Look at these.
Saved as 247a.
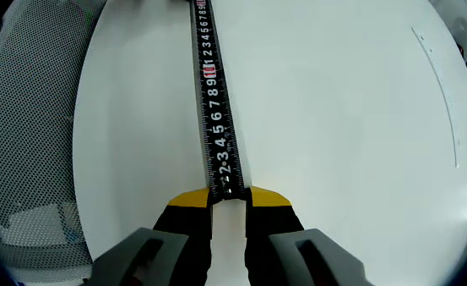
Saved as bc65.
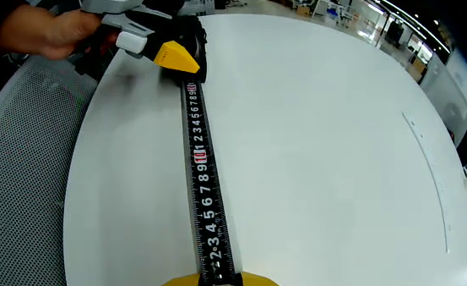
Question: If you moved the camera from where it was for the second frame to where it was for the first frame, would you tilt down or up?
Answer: down

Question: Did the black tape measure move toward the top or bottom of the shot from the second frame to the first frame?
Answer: top

